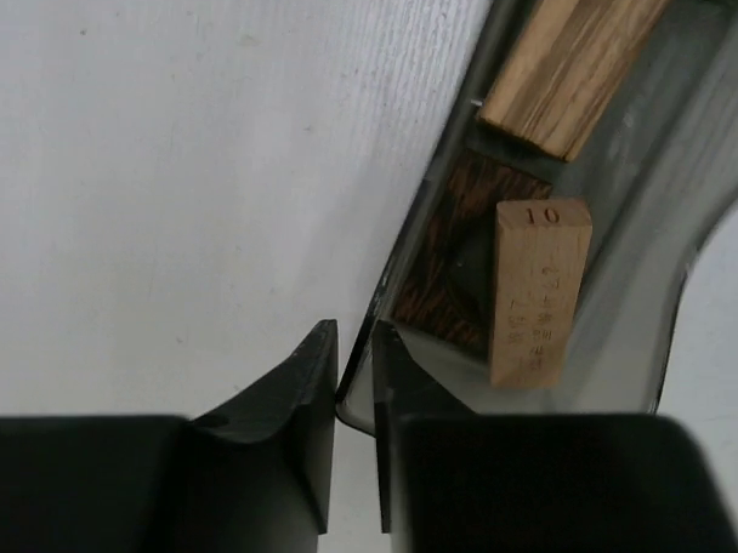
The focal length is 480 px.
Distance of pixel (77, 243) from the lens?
Around 20.3cm.
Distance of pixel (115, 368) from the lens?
Around 21.9cm.
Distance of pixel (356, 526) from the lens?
Around 22.2cm.
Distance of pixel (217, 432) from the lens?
Around 6.8cm.
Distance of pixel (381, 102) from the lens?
Around 16.8cm.
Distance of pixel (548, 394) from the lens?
Around 18.3cm.
